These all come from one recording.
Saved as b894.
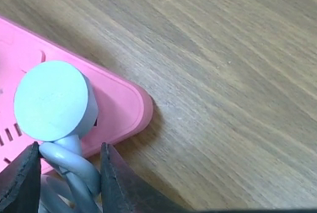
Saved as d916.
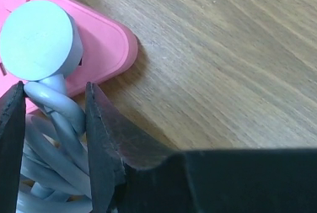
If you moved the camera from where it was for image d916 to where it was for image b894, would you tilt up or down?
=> up
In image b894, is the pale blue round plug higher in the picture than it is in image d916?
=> no
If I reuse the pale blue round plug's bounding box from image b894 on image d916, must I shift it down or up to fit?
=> up
